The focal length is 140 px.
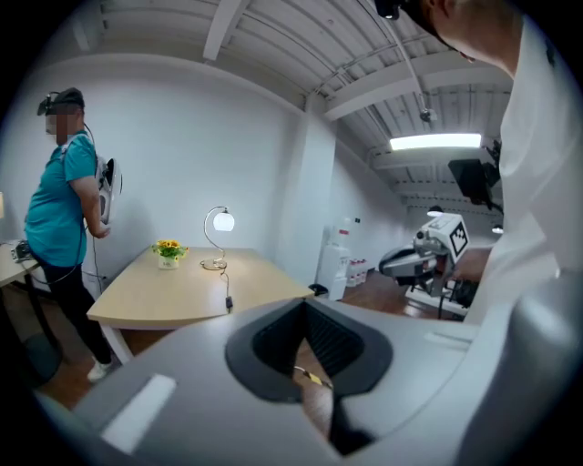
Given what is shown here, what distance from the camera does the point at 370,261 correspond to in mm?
3152

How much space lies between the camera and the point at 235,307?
18.34 inches

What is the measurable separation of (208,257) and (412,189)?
4.68 meters

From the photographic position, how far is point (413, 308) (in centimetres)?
160.1

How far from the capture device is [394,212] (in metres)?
3.78

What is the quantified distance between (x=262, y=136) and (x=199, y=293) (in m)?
1.49

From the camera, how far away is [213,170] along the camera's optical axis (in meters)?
1.06

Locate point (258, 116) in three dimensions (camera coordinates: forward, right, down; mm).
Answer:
(1180, -383, -1225)

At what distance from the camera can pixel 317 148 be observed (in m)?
1.44

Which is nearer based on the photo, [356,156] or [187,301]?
[187,301]

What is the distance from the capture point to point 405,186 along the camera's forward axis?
320.2 centimetres

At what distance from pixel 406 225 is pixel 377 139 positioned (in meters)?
3.73

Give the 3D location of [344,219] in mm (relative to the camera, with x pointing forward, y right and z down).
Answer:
(1767, 673, -165)

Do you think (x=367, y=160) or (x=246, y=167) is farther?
(x=367, y=160)

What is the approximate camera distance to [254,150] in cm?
123.6

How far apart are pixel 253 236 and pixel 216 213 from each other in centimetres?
42.8

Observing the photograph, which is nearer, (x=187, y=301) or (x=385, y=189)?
(x=187, y=301)

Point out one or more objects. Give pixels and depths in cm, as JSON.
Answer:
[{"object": "lamp", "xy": [222, 222], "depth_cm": 75.9}]
